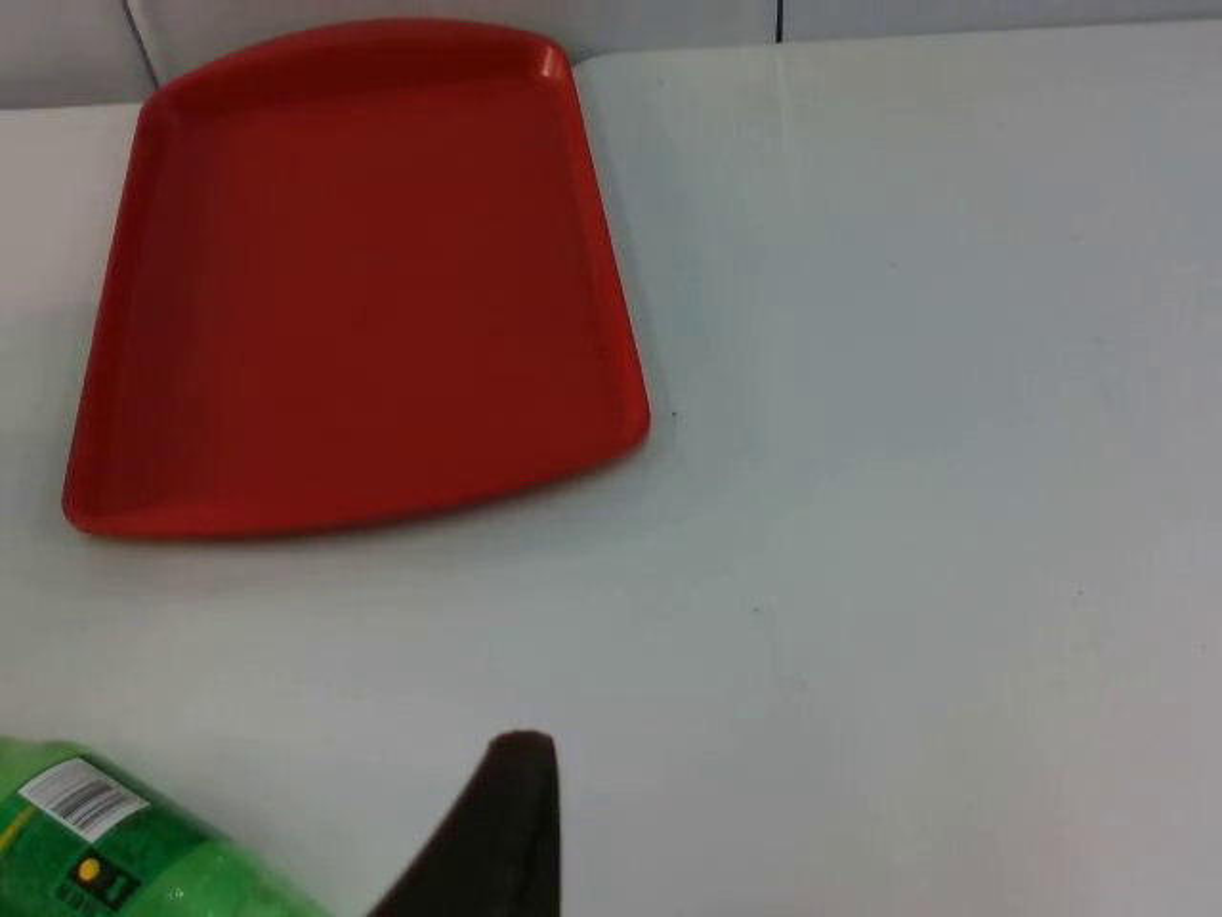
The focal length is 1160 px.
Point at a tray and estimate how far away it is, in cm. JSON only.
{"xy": [346, 268], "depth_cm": 60.7}
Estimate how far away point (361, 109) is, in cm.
70.1
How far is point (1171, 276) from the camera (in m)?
0.56
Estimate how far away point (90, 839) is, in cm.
35.5
